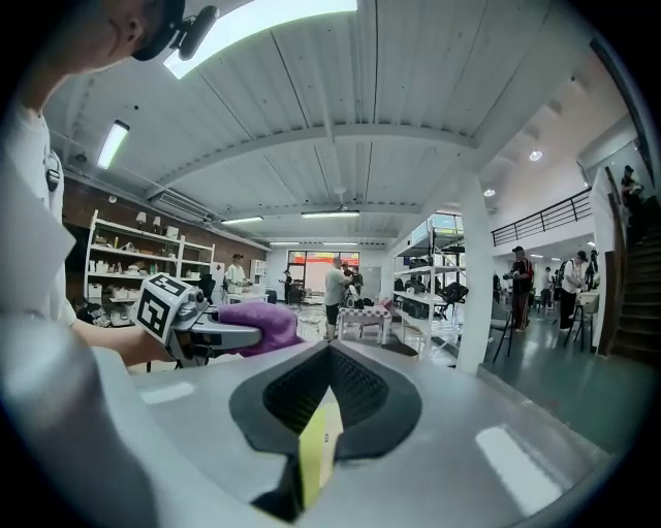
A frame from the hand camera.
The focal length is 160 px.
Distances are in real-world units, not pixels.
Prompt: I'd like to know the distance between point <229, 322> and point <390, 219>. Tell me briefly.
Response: Roughly 4.21 m in a straight line.

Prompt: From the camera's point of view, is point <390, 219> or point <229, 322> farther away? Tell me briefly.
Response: Point <390, 219>, it's more distant.

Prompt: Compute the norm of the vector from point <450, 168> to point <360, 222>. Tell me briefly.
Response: 2.63 m

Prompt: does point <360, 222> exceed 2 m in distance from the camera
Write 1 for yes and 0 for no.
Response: 1

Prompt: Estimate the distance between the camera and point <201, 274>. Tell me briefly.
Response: That's 3.61 m.

